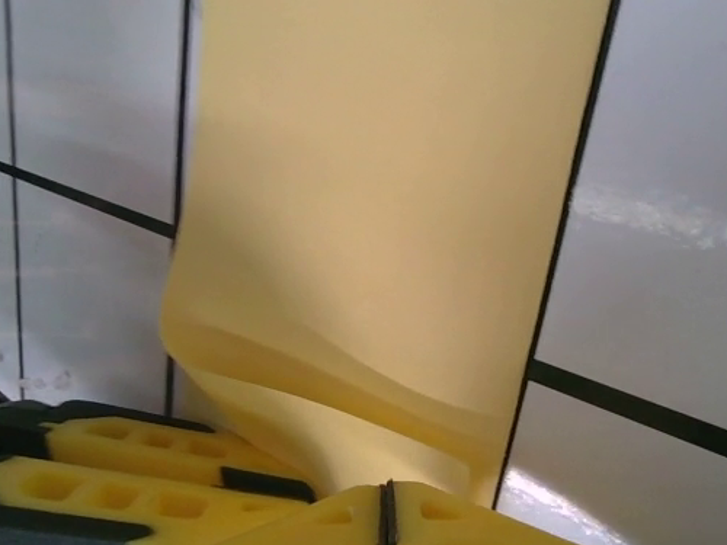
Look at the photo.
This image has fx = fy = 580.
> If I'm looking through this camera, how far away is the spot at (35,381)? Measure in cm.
About 22.5 cm from the camera.
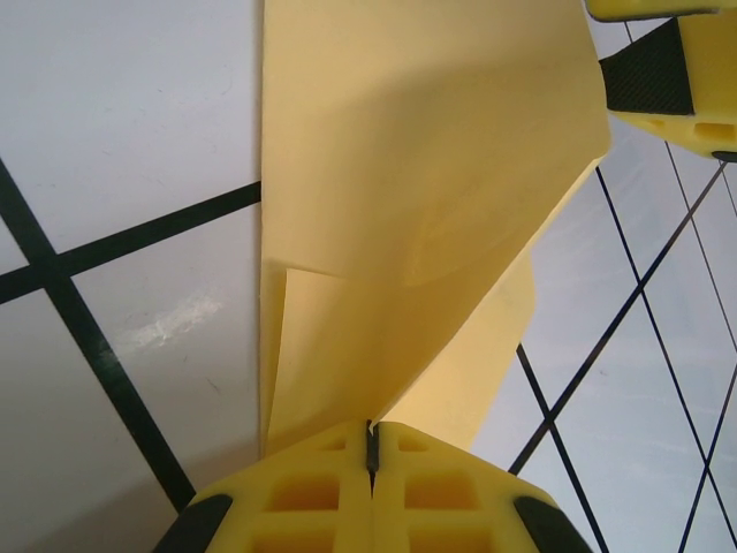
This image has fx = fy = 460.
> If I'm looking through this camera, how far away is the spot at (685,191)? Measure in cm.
About 27.1 cm from the camera.
